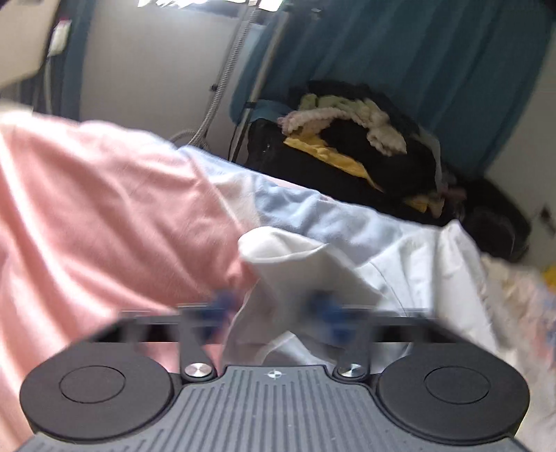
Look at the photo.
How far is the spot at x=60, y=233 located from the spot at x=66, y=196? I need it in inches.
1.4 inches

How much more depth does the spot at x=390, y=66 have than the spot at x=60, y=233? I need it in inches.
35.3 inches

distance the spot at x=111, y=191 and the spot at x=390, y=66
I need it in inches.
54.1 inches

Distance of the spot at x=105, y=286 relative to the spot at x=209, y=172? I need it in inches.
5.4 inches

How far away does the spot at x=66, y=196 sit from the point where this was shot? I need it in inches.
5.7 inches

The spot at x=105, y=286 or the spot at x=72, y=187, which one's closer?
the spot at x=105, y=286

